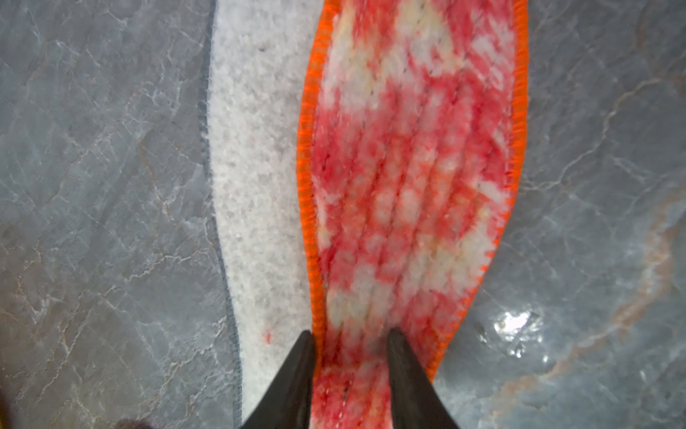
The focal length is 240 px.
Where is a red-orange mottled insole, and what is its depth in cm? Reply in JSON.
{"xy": [413, 127], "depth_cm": 8.1}
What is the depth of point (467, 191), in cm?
8.0
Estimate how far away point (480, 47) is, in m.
0.074
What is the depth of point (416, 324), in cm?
8.7
